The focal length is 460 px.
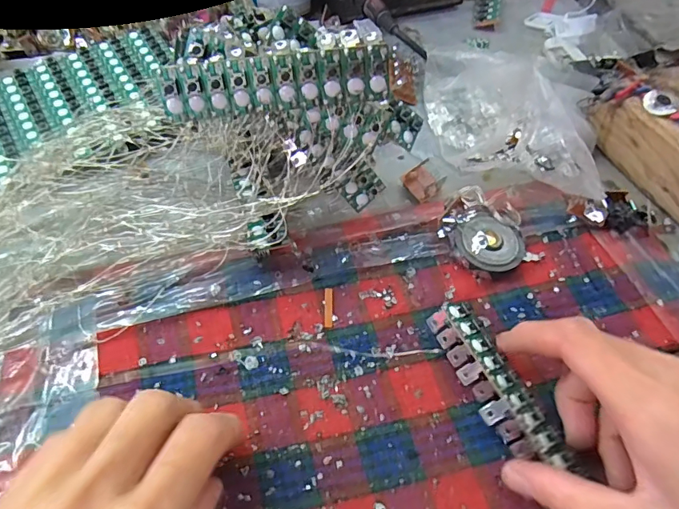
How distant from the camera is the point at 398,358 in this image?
0.762ft

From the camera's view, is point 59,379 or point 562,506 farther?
point 59,379

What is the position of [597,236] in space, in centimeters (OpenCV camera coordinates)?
(15.0, -1.0, 27.8)

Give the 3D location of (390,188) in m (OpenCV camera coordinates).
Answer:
(0.031, -0.041, 0.293)

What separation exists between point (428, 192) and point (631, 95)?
13.7cm

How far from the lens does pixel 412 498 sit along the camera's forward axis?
20.0 centimetres

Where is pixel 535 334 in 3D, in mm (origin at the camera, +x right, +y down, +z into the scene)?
(81, 33, 196)

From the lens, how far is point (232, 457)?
0.203 meters

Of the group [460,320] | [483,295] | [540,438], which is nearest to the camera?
[540,438]

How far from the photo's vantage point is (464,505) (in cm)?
20.1

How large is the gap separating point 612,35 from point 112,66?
15.13 inches

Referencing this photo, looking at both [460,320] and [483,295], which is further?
[483,295]

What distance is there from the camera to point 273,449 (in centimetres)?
20.6

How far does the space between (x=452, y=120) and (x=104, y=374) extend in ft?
0.857

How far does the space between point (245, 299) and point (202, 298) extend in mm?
22

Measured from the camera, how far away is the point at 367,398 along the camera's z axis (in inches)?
8.71

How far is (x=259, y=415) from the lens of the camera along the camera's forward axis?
0.213m

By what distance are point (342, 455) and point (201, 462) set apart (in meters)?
0.079

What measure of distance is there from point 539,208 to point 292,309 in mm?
163

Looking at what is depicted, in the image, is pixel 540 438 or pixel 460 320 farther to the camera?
pixel 460 320

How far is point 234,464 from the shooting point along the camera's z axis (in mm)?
200

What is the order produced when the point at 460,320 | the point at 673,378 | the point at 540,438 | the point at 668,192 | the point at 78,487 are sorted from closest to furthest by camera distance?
the point at 78,487 → the point at 673,378 → the point at 540,438 → the point at 460,320 → the point at 668,192

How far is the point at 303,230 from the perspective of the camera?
0.263 metres
